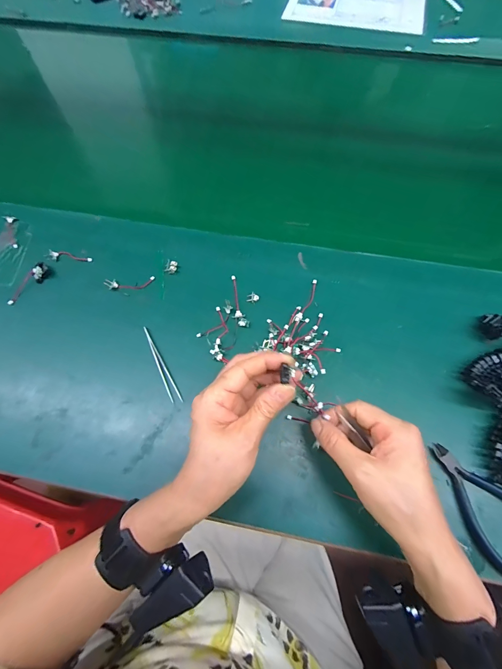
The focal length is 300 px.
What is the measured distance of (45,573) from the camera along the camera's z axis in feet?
0.835

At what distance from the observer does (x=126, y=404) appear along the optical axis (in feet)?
1.126

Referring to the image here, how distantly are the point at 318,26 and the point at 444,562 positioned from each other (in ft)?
3.460

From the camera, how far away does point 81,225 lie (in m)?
0.442

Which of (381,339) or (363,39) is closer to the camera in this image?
(381,339)

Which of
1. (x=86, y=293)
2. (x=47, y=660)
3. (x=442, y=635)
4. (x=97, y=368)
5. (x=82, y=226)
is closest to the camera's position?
(x=442, y=635)

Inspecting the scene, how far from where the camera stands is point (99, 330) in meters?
0.375

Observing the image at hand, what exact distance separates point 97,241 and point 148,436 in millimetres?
286

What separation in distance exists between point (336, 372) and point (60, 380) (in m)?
0.321

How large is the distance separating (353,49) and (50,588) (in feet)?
3.725

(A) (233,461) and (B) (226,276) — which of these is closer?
(A) (233,461)

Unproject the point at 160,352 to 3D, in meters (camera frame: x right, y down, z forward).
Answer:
(-0.109, 0.022, 0.365)

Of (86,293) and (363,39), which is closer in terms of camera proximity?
(86,293)

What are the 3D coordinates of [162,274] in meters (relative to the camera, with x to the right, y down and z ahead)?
(-0.119, -0.081, 0.409)

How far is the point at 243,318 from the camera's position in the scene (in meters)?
0.377

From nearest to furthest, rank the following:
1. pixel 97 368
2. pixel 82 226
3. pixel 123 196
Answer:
pixel 97 368, pixel 82 226, pixel 123 196

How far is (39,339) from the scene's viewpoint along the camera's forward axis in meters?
0.380

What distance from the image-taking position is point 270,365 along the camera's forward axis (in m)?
0.266

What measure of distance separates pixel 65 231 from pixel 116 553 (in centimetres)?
41.6

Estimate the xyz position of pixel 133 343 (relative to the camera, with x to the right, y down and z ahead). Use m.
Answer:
(-0.142, 0.011, 0.368)

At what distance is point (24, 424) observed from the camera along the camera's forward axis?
0.347 metres

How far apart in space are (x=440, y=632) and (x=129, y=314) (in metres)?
0.410

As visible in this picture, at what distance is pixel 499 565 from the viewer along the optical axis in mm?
283
